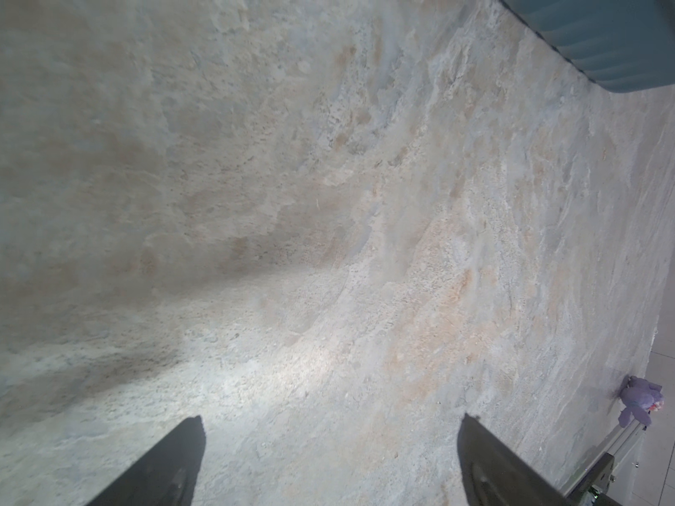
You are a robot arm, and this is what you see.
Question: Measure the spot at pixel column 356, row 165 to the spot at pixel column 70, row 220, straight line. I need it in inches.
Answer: 4 in

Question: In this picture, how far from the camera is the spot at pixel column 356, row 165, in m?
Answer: 0.14 m

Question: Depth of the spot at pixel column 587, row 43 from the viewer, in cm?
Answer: 19 cm

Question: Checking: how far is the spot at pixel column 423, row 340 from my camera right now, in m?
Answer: 0.19 m

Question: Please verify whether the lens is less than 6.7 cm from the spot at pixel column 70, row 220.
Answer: no

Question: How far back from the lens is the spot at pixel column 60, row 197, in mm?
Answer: 88 mm

